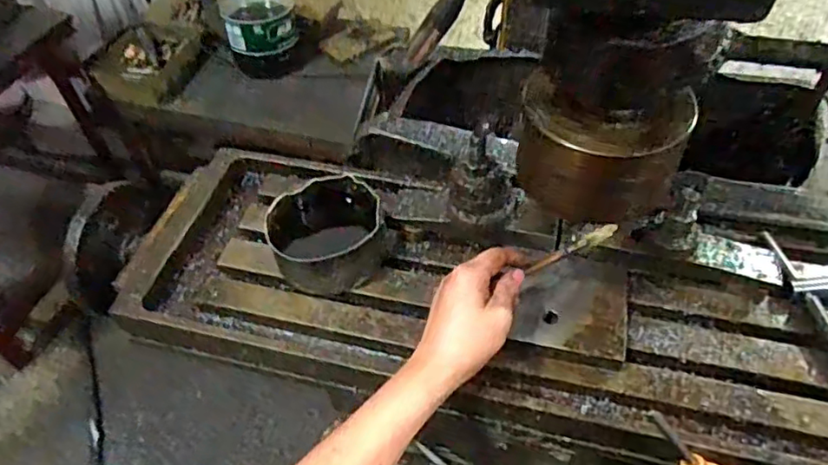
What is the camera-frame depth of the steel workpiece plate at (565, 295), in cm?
54.0
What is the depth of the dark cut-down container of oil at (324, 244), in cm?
59.4
